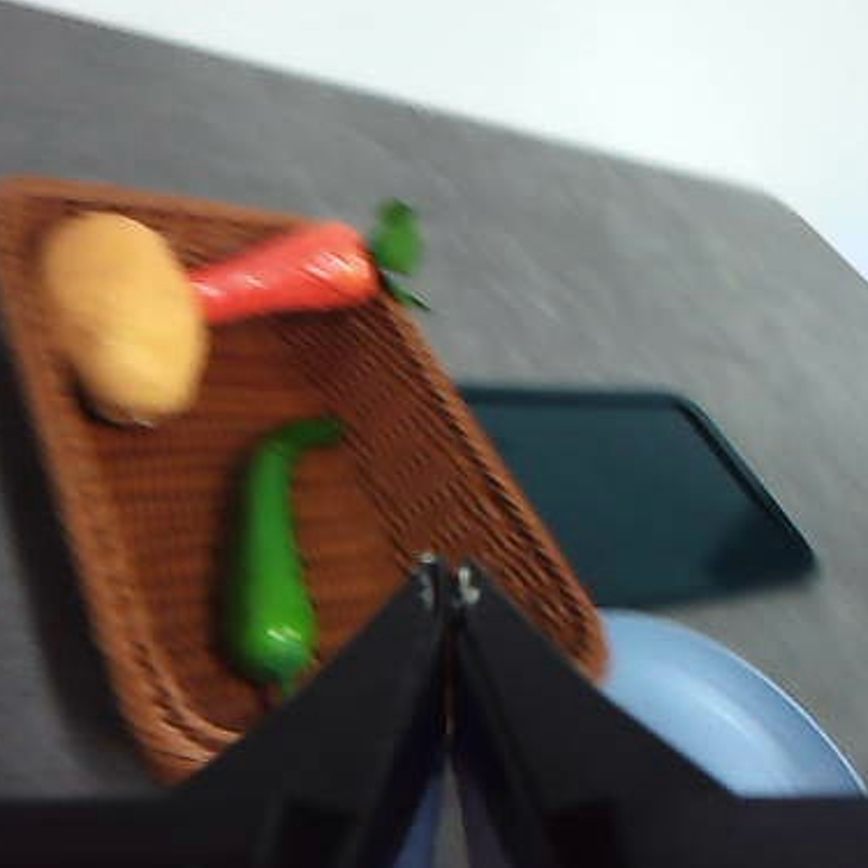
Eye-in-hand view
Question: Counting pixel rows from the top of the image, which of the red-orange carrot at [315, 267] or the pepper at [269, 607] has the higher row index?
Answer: The pepper.

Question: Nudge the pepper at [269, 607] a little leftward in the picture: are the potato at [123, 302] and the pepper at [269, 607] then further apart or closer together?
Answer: Closer together.

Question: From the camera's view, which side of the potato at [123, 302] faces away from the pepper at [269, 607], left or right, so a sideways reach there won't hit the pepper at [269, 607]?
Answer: Left.

